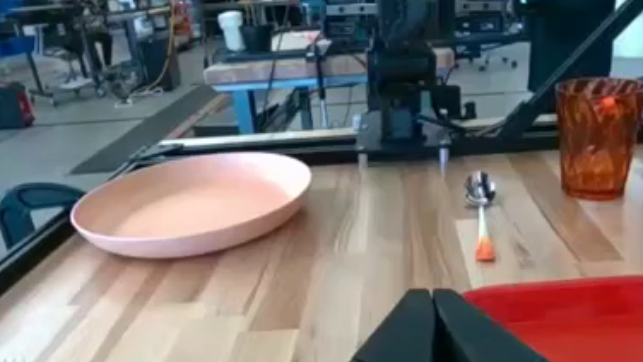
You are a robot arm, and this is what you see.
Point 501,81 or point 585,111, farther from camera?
point 501,81
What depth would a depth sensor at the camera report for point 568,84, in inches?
23.0in
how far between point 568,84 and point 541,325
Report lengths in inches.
12.6in
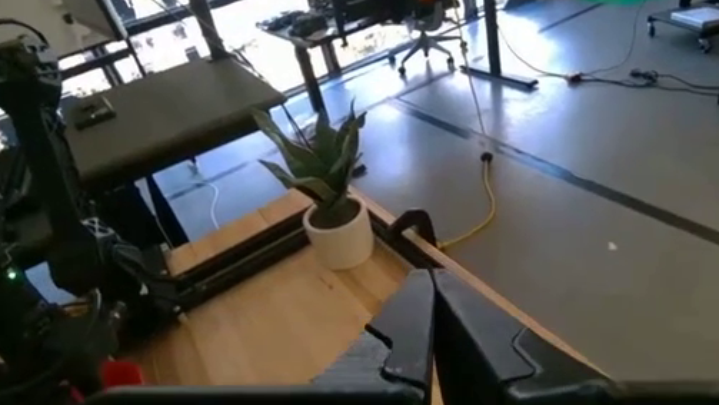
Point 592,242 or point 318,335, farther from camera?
point 592,242
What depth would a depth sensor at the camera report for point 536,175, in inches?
89.4in
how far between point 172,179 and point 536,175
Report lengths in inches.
89.5in
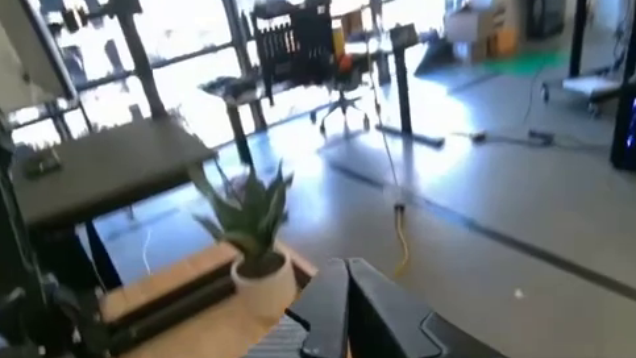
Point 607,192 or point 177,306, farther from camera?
point 607,192
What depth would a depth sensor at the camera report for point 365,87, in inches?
166.9in
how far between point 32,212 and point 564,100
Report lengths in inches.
153.6in
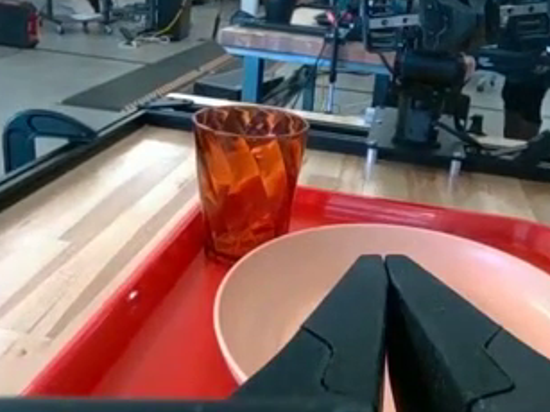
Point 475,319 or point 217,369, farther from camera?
point 217,369
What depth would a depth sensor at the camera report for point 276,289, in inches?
15.7in
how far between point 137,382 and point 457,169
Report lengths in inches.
20.0in
